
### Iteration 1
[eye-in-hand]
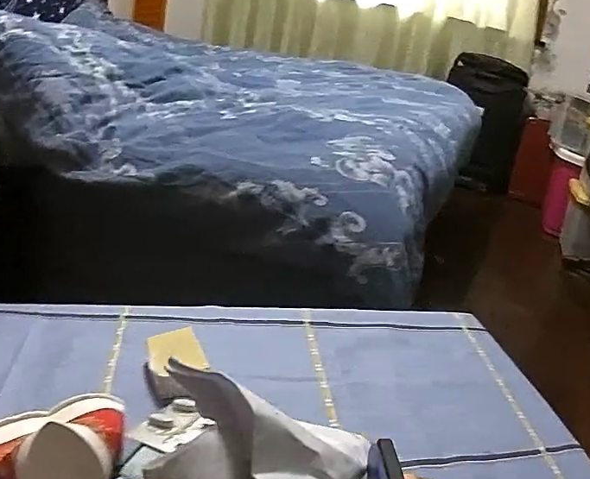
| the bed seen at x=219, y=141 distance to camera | 73.7 centimetres |
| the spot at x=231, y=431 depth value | 8.7 centimetres |
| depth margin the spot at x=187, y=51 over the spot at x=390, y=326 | 171.4 centimetres |
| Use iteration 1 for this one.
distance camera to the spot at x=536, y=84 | 282.4 centimetres |
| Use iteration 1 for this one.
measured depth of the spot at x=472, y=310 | 162.5 centimetres |

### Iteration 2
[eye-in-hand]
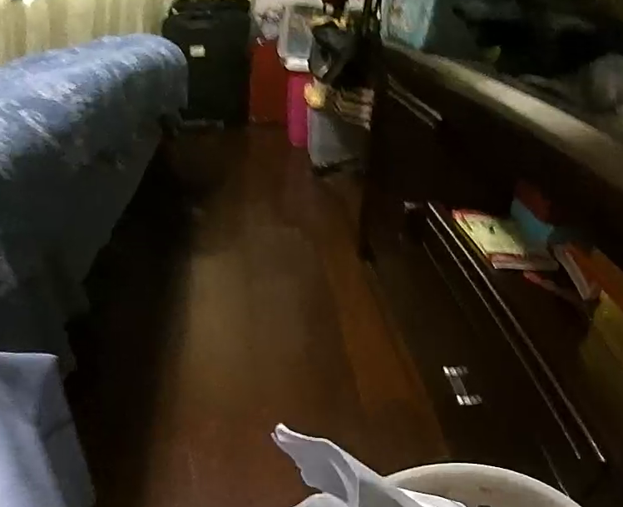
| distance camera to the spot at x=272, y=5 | 266.1 centimetres |
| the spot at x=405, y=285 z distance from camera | 106.8 centimetres |
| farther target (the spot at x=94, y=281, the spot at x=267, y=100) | the spot at x=267, y=100 |

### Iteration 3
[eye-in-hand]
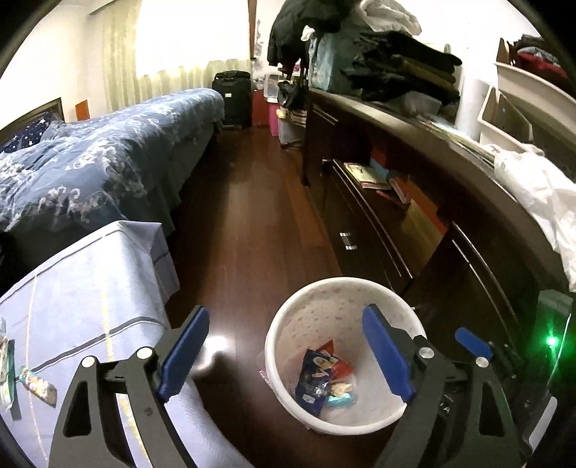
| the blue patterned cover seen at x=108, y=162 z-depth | 35.0 centimetres |
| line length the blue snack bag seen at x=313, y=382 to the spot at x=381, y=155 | 75.5 centimetres |

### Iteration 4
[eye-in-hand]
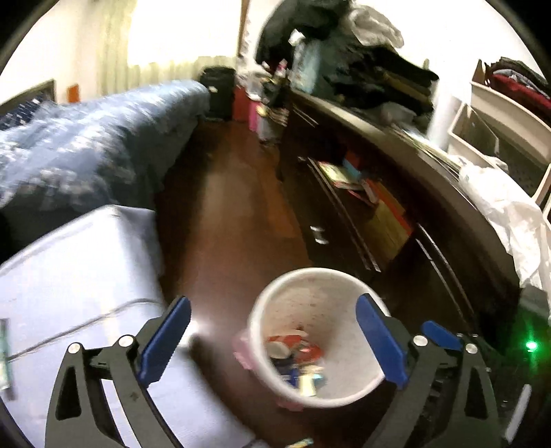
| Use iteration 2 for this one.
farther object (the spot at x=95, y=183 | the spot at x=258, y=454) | the spot at x=95, y=183 |
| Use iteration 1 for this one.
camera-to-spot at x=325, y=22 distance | 316.2 centimetres |
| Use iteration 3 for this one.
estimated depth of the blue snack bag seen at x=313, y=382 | 36.5 centimetres |
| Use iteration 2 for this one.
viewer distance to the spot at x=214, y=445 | 87.0 centimetres |
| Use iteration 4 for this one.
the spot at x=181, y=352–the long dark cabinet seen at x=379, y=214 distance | 65.1 centimetres |
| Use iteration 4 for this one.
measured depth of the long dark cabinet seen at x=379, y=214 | 61.6 centimetres |
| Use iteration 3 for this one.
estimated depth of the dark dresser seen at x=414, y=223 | 54.6 centimetres |
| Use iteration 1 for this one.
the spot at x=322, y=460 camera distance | 8.3 centimetres |
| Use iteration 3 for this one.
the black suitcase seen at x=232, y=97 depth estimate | 202.8 centimetres |
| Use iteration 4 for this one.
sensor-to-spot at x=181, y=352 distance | 15.7 centimetres |
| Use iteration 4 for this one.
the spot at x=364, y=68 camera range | 40.7 centimetres |
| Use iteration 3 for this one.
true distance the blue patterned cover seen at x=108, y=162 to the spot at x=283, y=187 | 111.2 centimetres |
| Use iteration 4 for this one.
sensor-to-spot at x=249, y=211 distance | 114.0 centimetres |
